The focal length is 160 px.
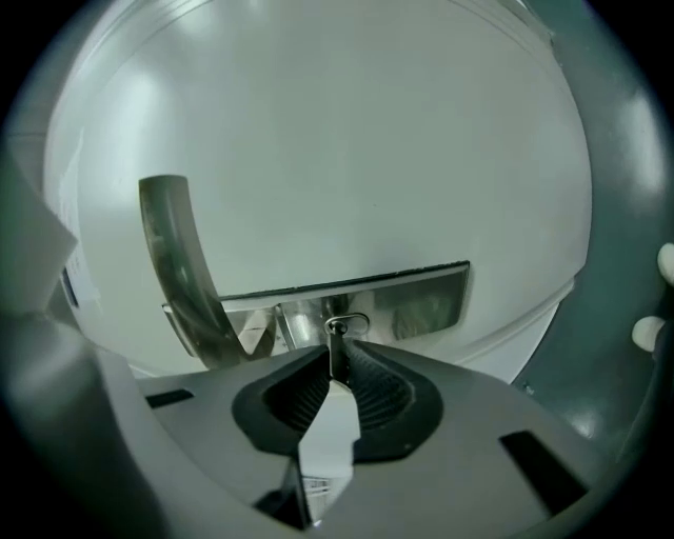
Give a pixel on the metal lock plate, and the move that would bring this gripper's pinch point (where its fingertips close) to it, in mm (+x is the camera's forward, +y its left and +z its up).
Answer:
[421,299], offset (41, -91, 20)

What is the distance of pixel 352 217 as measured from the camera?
0.124 m

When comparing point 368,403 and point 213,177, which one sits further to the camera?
point 213,177

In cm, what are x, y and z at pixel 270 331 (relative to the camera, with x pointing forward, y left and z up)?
(14.4, 6.8, -6.4)

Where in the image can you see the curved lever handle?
(176,263)

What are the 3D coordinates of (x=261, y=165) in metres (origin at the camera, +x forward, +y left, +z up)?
(0.105, 0.060, 0.079)

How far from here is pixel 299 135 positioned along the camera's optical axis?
100mm

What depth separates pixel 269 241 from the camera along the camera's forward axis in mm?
123

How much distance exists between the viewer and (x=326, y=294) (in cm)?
13.4

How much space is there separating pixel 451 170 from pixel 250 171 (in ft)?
0.577

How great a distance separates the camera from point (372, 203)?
0.122m

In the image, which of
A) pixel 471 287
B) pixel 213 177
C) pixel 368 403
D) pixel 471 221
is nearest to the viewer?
pixel 368 403

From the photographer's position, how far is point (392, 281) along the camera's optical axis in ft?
0.459

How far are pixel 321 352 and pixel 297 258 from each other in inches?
2.94

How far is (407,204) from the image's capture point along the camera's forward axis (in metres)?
0.124

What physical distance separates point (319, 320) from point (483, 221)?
0.203 meters

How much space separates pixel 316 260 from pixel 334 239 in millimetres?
23

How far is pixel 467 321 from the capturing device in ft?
0.568

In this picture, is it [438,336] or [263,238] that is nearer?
[263,238]
